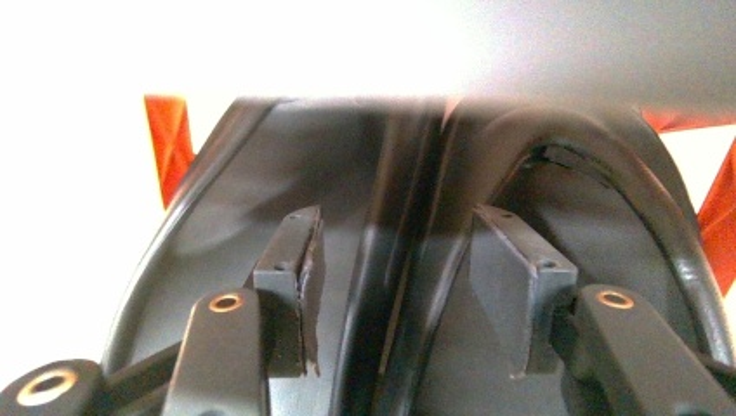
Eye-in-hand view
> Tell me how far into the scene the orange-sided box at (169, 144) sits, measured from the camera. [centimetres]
Roughly 16.8 cm
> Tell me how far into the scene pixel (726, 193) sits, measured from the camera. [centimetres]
Roughly 14.8 cm
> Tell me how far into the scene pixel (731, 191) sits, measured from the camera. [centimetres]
Roughly 14.7 cm
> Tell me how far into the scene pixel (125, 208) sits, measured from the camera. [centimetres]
Roughly 21.1 cm
